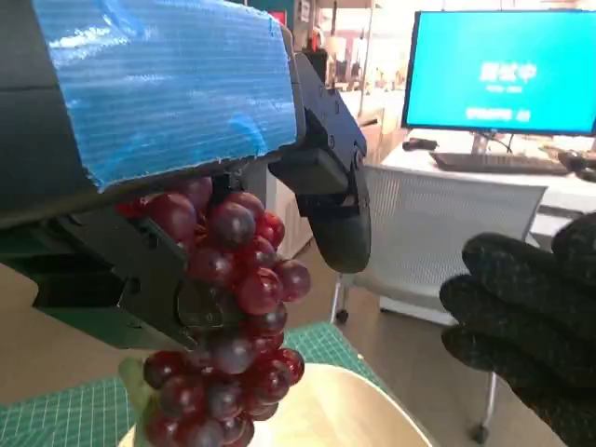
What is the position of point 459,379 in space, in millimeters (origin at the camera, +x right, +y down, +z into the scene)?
(649, 613, 1445)

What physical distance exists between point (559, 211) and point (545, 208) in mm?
40

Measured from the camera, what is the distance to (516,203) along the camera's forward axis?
95.4 centimetres

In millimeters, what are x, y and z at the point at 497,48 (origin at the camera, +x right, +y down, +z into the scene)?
(666, -587, 1198)

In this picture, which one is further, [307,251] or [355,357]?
[307,251]

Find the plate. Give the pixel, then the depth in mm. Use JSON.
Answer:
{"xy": [345, 410], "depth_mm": 327}

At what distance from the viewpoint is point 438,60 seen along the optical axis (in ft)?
4.061

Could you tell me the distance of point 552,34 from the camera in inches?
45.56

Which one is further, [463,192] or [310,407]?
[463,192]

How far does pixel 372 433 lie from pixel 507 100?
4.254ft

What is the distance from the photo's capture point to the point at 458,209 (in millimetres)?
997

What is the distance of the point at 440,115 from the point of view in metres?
1.297

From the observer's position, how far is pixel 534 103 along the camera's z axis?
1.234 meters

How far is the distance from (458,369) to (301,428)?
55.16 inches

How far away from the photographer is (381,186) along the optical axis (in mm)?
1031

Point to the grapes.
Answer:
(229, 317)

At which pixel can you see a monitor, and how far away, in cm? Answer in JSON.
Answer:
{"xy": [503, 69], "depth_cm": 121.5}

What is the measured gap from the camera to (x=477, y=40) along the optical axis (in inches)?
47.22

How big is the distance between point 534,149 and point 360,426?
1.603 m

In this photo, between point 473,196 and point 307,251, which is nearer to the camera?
point 473,196
